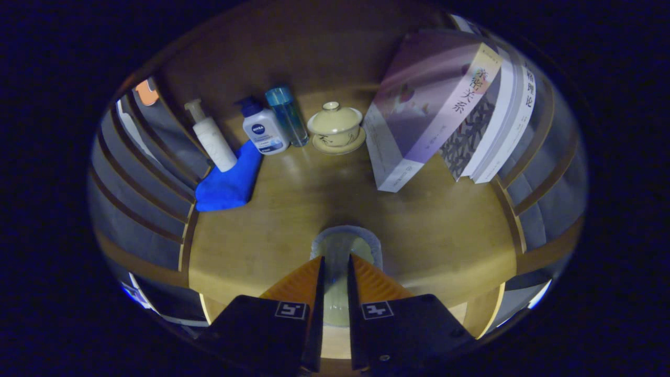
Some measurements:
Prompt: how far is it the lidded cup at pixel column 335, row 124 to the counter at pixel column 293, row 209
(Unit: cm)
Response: 14 cm

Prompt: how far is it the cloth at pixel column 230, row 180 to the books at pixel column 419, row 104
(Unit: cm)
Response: 30 cm

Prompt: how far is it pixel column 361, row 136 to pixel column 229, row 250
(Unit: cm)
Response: 29 cm

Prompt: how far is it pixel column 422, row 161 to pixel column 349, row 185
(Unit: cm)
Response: 10 cm

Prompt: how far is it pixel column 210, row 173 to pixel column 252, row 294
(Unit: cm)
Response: 28 cm

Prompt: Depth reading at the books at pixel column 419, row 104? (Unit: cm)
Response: 13 cm

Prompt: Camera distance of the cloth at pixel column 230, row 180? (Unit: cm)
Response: 25 cm

